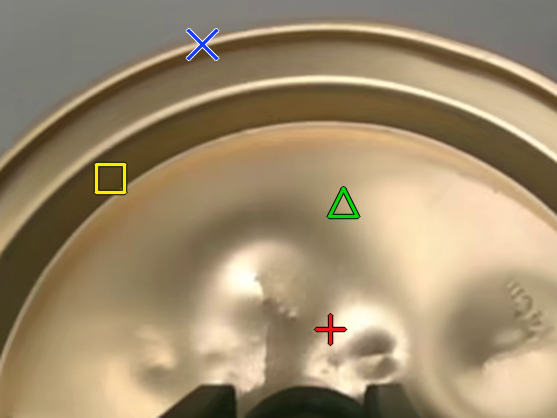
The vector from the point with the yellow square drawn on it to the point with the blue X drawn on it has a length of 3.3 centimeters.
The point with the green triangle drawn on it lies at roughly 14.4 centimeters from the camera.
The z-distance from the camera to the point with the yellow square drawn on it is 15.1 centimeters.
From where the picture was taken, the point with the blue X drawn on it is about 14.4 centimeters away.
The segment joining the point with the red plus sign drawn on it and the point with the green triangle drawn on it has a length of 2.5 centimeters.
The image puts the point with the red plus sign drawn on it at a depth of 14.0 centimeters.
